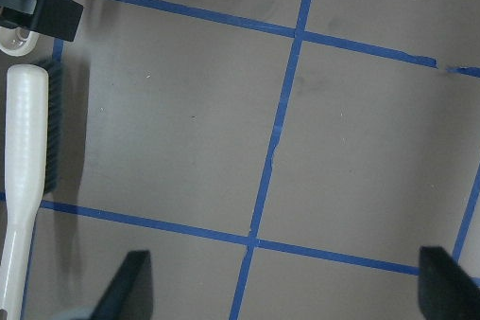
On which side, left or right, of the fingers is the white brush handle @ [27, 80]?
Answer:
Left
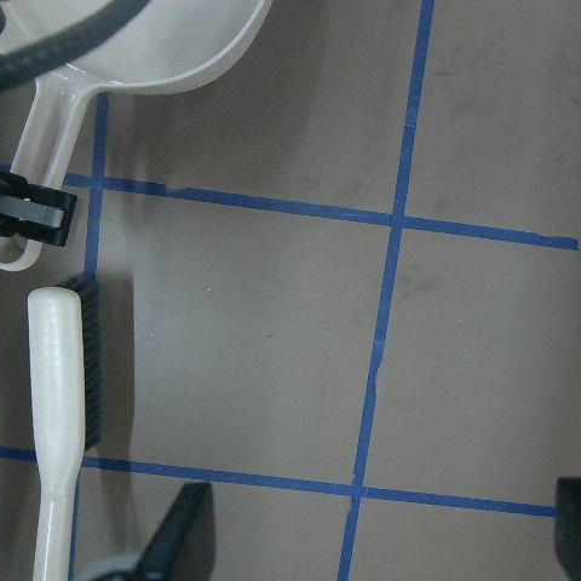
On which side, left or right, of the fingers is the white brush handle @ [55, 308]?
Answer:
Left
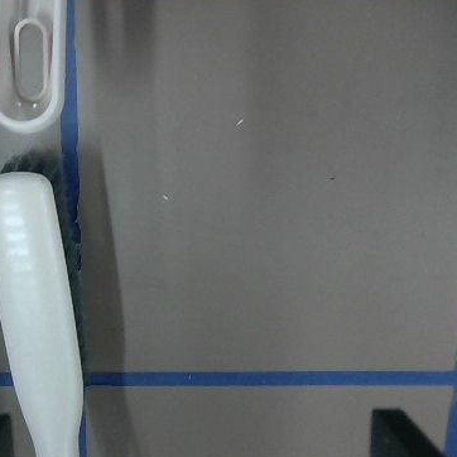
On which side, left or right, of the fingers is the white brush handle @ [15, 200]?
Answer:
Left
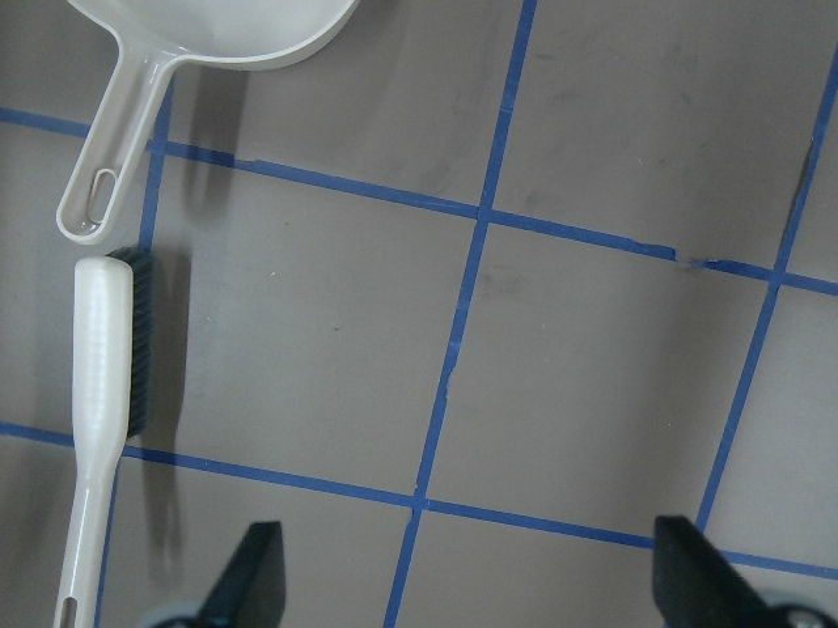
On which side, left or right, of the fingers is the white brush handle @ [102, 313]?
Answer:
Left
